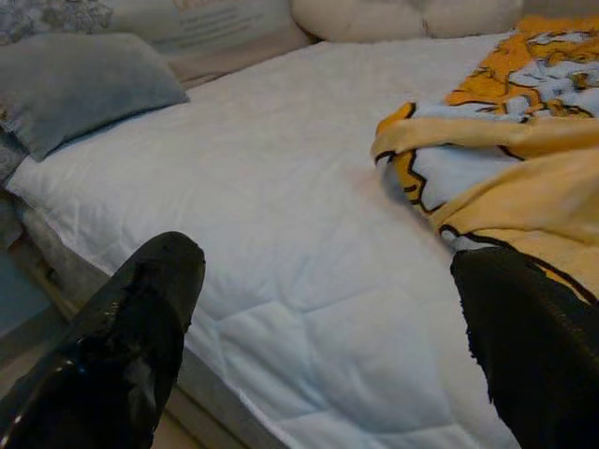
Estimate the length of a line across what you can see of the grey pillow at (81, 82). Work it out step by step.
Actual size ≈ 22.4 cm
Endpoints: (61, 34), (99, 126)
Size in pixels = sqrt((99 - 61)^2 + (126 - 34)^2) = 100 px
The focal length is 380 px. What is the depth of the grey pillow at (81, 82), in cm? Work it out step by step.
Distance from the camera = focal length * actual size / size in pixels = 380 * 22.4 / 100 = 85.1 cm
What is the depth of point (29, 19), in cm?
85.5
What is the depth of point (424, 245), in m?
0.365
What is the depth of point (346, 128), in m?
0.649
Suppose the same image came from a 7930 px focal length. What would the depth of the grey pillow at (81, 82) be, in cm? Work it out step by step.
Distance from the camera = focal length * actual size / size in pixels = 7930 * 22.4 / 100 = 1776.3 cm
